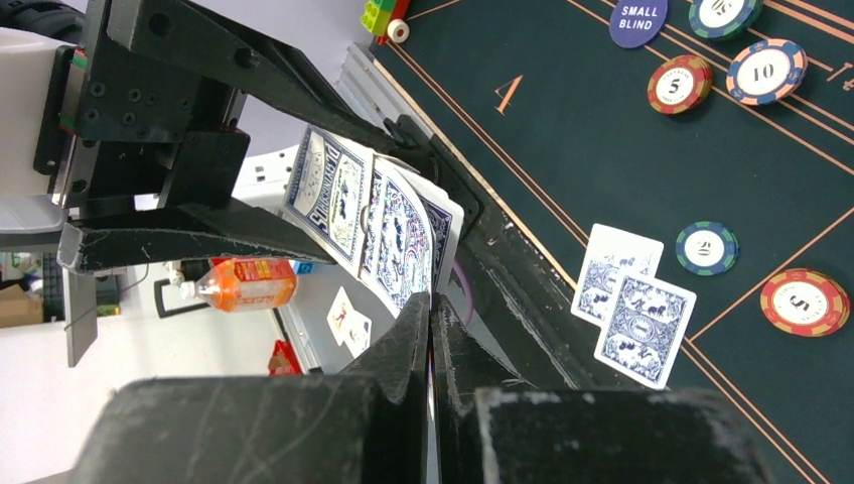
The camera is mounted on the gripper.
Which horizontal direction, as seen in the wrist camera image, should the blue-backed card at (651, 307) be moved so it's aligned with the gripper? Format: JSON
Answer: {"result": "left"}
Is the outermost card at (620, 251) offset to the right relative to the end effector? Format: JSON
Answer: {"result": true}
